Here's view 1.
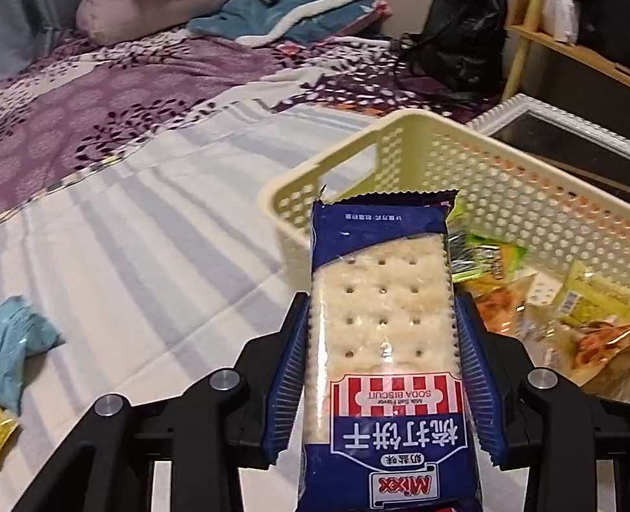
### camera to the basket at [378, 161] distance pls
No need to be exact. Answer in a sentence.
Relative to the camera, the basket at [378, 161] sits at a depth of 334 millimeters.

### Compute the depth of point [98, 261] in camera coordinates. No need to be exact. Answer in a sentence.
The range from the camera to point [98, 261] is 371 millimeters.

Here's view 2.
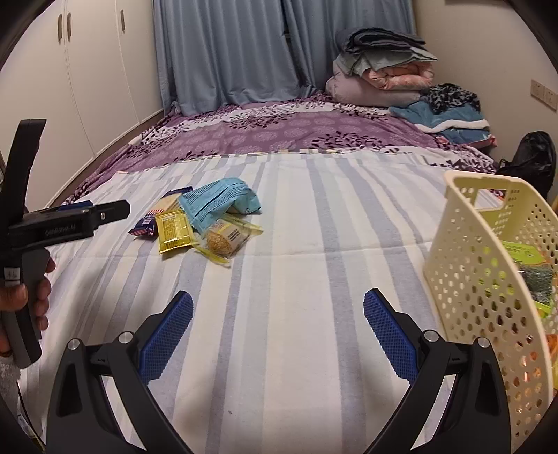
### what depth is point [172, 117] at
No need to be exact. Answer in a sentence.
In camera coordinates, point [172, 117] has a depth of 1234 millimeters.

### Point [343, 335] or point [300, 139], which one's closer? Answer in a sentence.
Of point [300, 139] and point [343, 335], the lower depth value goes to point [343, 335].

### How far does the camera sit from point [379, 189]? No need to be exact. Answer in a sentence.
Point [379, 189] is at a depth of 312 millimeters.

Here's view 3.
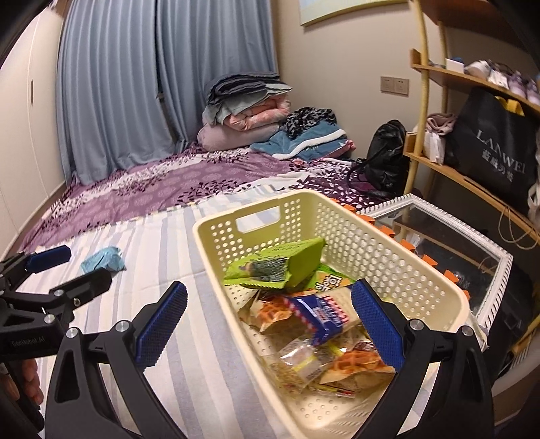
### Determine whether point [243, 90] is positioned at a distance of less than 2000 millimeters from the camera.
yes

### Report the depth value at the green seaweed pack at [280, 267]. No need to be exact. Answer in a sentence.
The distance from the camera to the green seaweed pack at [280, 267] is 204 millimeters.

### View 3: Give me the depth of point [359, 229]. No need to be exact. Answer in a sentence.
The distance from the camera to point [359, 229] comes out to 247 millimeters.

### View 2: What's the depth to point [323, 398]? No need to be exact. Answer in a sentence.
The camera is separated from point [323, 398] by 118 millimeters.

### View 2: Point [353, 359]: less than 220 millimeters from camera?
yes

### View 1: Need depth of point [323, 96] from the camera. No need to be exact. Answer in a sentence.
From the lens, point [323, 96] is about 793 millimeters away.

